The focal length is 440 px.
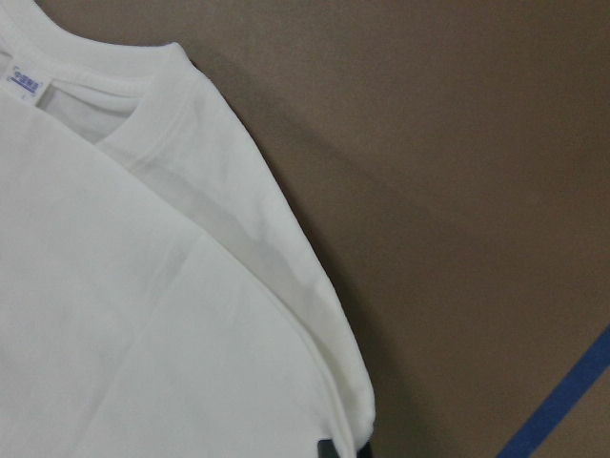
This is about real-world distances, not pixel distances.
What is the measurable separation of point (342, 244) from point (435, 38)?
0.337 ft

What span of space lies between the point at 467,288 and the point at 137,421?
0.17 m

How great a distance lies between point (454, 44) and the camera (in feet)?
0.65

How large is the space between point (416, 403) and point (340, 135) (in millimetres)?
128

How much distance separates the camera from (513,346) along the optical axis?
7.45 inches

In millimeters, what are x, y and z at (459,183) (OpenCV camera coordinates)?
(68, -20, 196)

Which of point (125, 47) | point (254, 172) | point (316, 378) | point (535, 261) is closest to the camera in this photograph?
point (316, 378)

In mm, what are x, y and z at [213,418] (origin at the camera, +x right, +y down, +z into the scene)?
(-43, 88, 203)

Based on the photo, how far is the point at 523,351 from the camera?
0.19m

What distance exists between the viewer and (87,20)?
0.798 feet

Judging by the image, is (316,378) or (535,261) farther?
(535,261)

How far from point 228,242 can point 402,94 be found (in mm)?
107

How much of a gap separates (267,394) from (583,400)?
13.2 centimetres

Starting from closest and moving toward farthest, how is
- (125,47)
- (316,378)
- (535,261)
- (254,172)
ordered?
(316,378)
(535,261)
(254,172)
(125,47)

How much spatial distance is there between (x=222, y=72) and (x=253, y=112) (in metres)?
0.03

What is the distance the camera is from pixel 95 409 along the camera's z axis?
0.761 ft

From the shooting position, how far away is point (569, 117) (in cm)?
18.6

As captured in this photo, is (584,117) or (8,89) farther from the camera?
(8,89)

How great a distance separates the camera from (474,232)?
194 millimetres

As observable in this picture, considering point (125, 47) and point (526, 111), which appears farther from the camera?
point (125, 47)

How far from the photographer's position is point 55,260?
9.65 inches

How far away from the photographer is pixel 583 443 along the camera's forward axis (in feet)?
0.60

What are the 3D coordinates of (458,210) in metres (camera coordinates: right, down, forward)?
(0.068, -0.008, 0.196)
